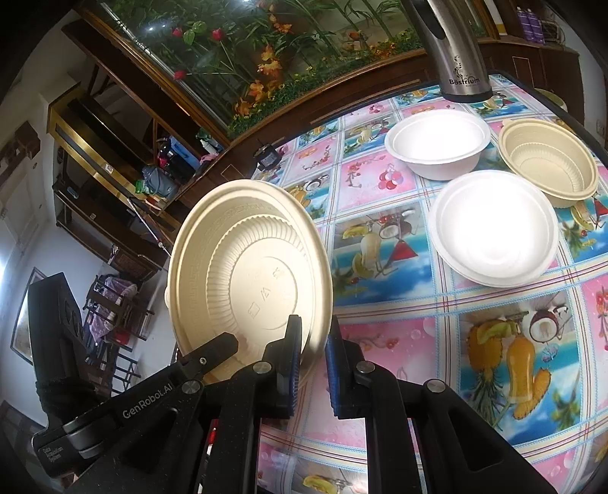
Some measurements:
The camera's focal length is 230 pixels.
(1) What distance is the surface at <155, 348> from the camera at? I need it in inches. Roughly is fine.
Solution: 83
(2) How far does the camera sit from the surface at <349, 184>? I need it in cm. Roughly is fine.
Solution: 37
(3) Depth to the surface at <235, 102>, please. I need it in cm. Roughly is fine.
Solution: 116
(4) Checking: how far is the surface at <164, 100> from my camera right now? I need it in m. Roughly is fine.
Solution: 1.12
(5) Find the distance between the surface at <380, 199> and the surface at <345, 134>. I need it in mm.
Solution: 269
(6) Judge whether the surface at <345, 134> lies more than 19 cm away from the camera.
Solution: yes
